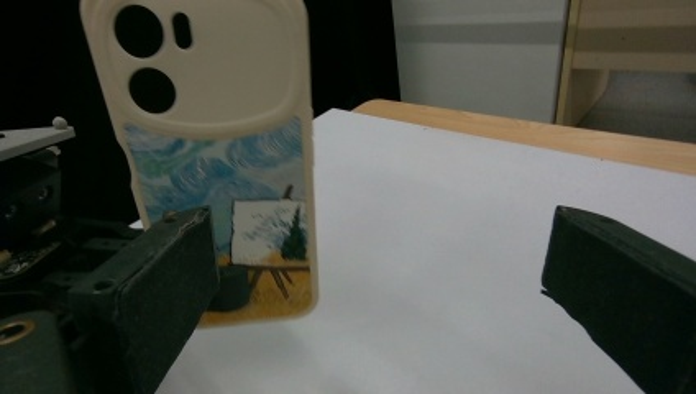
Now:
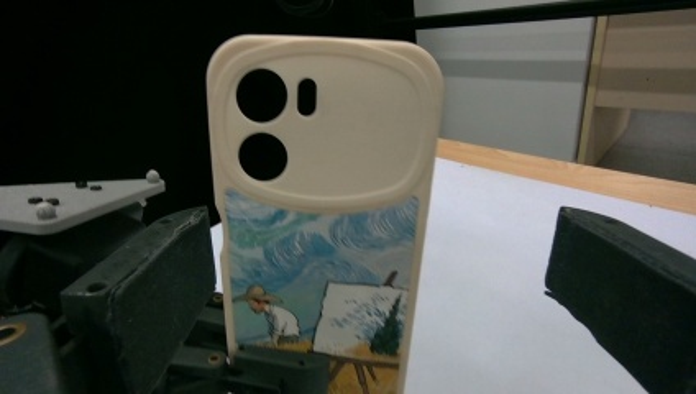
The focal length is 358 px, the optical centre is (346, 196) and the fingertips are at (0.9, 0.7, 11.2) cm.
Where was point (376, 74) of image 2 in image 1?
[239, 4]
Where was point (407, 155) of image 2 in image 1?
[283, 79]
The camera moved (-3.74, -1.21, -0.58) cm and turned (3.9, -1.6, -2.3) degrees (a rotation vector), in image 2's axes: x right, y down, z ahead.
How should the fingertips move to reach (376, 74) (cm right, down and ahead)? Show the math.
In image 1: (239, 4)
Lens distortion: small
With the camera's turn undone = (239, 4) rotated by (-3.9, 1.6, 2.3) degrees = (260, 32)
Shift in x = 260 − 376 = -116 px
Pixels from centre = 260 − 346 = -86 px
Depth = (focal length × move right − pixels from centre × move ahead) / shift = (358 × (-3.74) − (-86) × (-0.58)) / (-116) = (-1338.92 − 49.88) / (-116) = -1388.8 / (-116) = 12.0 cm
Right of the camera = (x − centre x) × depth / focal length = (376 − 346) × 12.0 / 358 = 1.0 cm
Down from the camera = (y − centre y) × depth / focal length = (74 − 196) × 12.0 / 358 = -4.1 cm
From the fingertips = (right, down, depth) − fingertips = (1.0, -4.1, 12.0) − (0.9, 0.7, 11.2) = (0.1, -4.8, 0.8) cm
Is that point where the fingertips would close? no
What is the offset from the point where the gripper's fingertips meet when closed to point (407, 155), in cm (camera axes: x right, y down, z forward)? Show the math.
In image 1: (283, 79)
Lens distortion: small
With the camera's turn undone = (283, 79) rotated by (-3.9, 1.6, 2.3) degrees = (299, 104)
Shift in x = 299 − 407 = -108 px
Pixels from centre = 299 − 346 = -47 px
Depth = (focal length × move right − pixels from centre × move ahead) / shift = (358 × (-3.74) − (-47) × (-0.58)) / (-108) = (-1338.92 − 27.26) / (-108) = -1366.18 / (-108) = 12.6 cm
Right of the camera = (x − centre x) × depth / focal length = (407 − 346) × 12.6 / 358 = 2.1 cm
Down from the camera = (y − centre y) × depth / focal length = (155 − 196) × 12.6 / 358 = -1.4 cm
From the fingertips = (right, down, depth) − fingertips = (2.1, -1.4, 12.6) − (0.9, 0.7, 11.2) = (1.2, -2.1, 1.4) cm
Is that point where the fingertips would close? no
